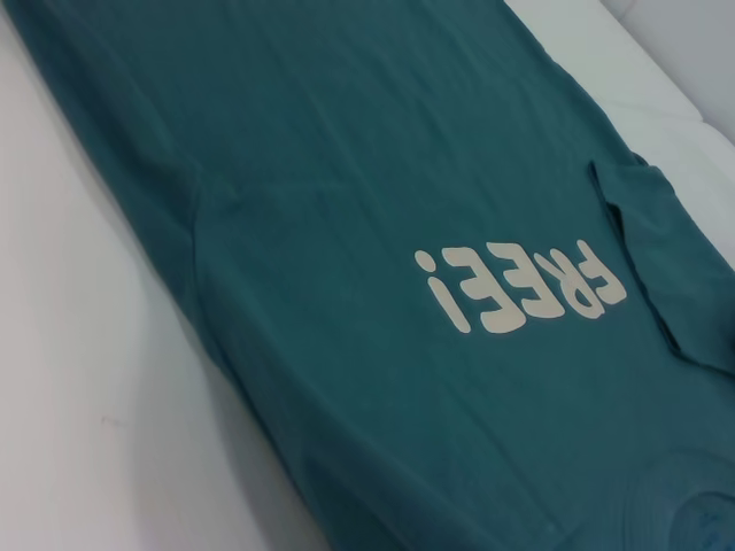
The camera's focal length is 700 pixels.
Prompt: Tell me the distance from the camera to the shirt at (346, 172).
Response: 37.3 cm

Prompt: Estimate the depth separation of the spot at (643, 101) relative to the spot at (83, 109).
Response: 47.3 cm

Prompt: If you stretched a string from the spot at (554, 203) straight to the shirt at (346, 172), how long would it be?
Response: 17.9 cm

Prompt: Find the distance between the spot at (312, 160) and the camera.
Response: 36.4 cm

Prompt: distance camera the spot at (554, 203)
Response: 48.3 cm

